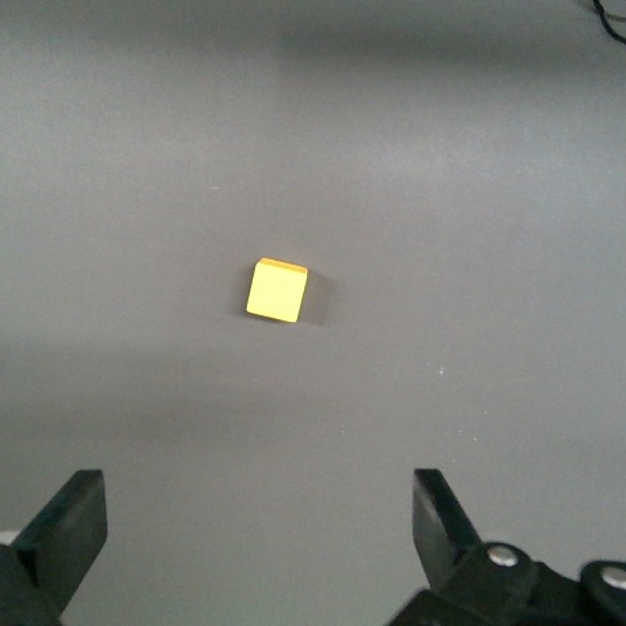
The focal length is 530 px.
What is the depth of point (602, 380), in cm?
55.9
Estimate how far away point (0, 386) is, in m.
0.596
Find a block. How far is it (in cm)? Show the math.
Pixel: (277, 280)
Endpoints: (271, 317), (283, 262)
Span in the image = √((283 − 271)² + (317 − 262)²) = 56 px
True span ≈ 5.4 cm
Depth = focal length × true span / span in the image = 530 × 5.4 / 56 = 51.1 cm
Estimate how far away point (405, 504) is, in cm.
59.5
